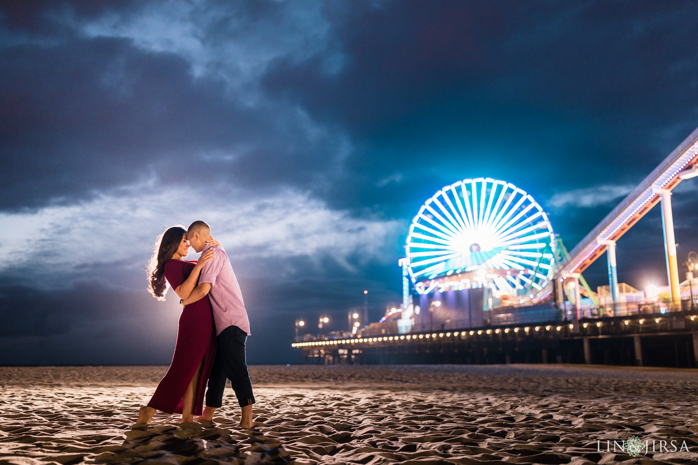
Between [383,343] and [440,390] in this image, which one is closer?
[440,390]

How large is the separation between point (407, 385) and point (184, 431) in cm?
797

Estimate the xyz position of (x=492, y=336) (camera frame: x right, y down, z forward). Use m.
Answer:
(10.49, 7.62, 35.41)

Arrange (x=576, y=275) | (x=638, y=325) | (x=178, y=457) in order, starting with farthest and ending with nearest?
(x=576, y=275) → (x=638, y=325) → (x=178, y=457)

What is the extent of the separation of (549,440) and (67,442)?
139 inches

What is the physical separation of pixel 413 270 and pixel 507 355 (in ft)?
60.0

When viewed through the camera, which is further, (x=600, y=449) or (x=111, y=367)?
(x=111, y=367)

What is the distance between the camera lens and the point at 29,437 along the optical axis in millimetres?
3566

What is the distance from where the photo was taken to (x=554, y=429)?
13.7ft

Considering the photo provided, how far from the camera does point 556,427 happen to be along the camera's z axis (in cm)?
428

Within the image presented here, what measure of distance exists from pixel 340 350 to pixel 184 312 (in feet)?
217

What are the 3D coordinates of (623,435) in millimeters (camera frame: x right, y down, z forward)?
(2157, 1598, 3814)

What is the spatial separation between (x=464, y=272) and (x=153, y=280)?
45389 millimetres

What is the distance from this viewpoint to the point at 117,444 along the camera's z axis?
3.34m

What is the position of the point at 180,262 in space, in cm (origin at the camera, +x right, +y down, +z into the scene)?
(-141, 25, 405)

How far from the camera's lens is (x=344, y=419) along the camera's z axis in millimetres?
4832

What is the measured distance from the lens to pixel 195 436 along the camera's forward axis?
3.61 metres

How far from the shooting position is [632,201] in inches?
1265

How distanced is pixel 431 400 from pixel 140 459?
4834mm

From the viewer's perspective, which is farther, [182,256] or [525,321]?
[525,321]

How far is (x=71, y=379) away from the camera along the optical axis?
13.5 m

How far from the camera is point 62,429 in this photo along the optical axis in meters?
4.03

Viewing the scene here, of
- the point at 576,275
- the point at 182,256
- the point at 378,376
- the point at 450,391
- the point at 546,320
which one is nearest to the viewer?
the point at 182,256
